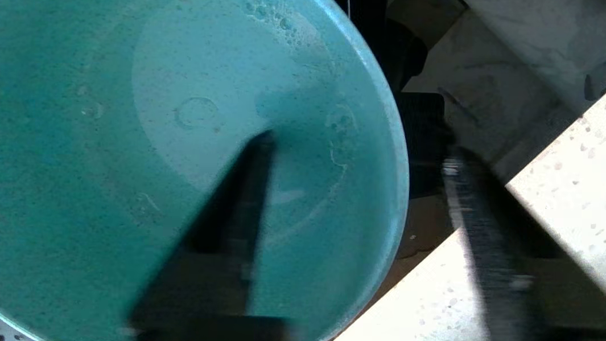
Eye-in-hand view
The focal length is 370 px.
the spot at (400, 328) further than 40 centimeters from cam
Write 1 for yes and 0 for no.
0
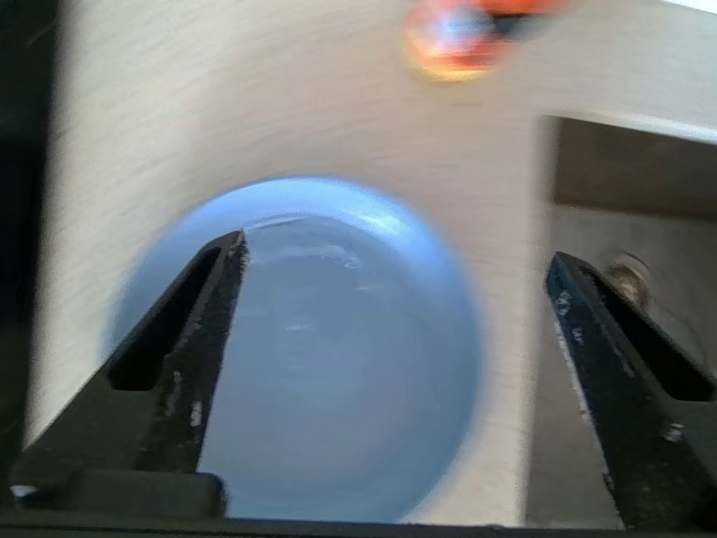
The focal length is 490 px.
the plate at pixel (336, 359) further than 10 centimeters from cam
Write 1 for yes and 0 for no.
1
